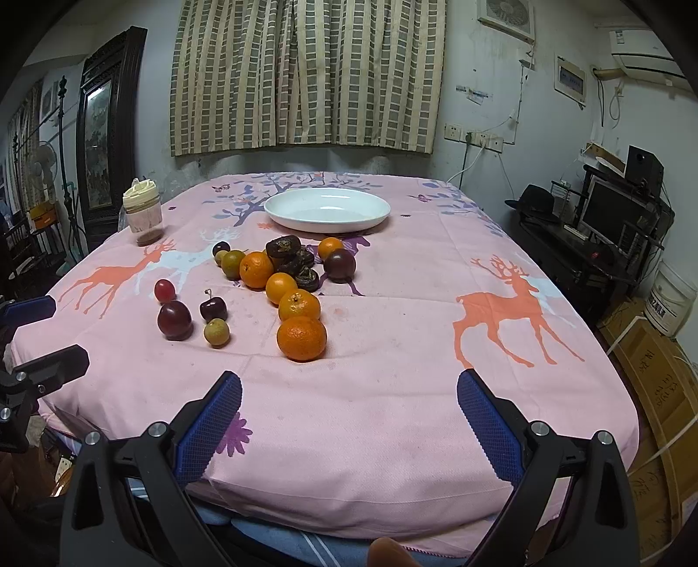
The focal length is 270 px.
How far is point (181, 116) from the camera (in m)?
1.03
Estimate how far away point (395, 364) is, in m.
0.23
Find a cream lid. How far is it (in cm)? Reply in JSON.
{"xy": [141, 192], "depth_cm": 37.0}
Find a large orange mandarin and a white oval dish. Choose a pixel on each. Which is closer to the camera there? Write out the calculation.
Large orange mandarin: at (301, 337), depth ≈ 21.9 cm
White oval dish: at (313, 209), depth ≈ 58.0 cm
Comparison: 21.9 < 58.0
Closer: large orange mandarin
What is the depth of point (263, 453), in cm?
15.0
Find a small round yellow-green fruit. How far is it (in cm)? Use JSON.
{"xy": [217, 331], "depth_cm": 23.2}
